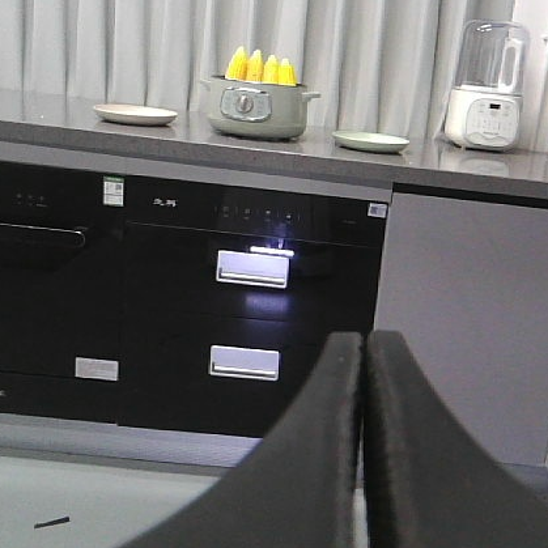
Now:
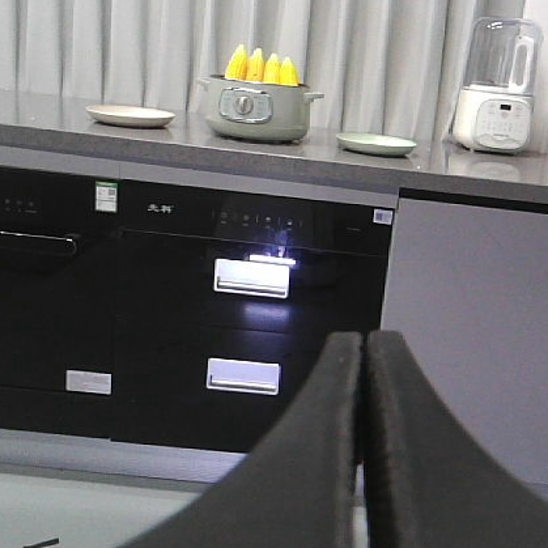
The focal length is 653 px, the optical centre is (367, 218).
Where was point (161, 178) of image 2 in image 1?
[166, 173]
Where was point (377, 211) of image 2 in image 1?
[372, 204]
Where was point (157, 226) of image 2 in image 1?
[162, 220]
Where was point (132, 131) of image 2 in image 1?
[137, 129]
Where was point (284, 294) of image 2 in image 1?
[283, 284]
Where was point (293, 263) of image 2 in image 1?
[292, 254]
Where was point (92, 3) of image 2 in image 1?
[96, 6]
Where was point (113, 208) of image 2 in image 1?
[119, 202]
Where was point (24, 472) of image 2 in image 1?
[33, 457]
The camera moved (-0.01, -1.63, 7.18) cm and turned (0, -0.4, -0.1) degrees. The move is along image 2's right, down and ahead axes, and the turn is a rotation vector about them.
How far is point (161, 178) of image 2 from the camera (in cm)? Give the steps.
Match in image 1: (166, 173)
Lens distortion: small
Without the rotation = (166, 173) rotated by (0, 0.4, 0.1) degrees = (171, 173)
Parallax in x = 171 − 161 = 10 px
Pixels from centre = 171 − 367 = -196 px
Depth = (focal length × move right − pixels from centre × move ahead) ÷ parallax = (653 × (-0.01) − (-196) × 7.18) ÷ 10 = (-6.53 − (-1407.28)) ÷ 10 = 1400.75 ÷ 10 = 140.1 cm
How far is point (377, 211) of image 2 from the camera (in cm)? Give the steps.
Match in image 1: (372, 204)
Lens distortion: small
Without the rotation = (372, 204) rotated by (0, 0.4, 0.1) degrees = (377, 204)
Parallax in y = 204 − 211 = -7 px, too small to triangulate
Depth ≈ 140.3 cm
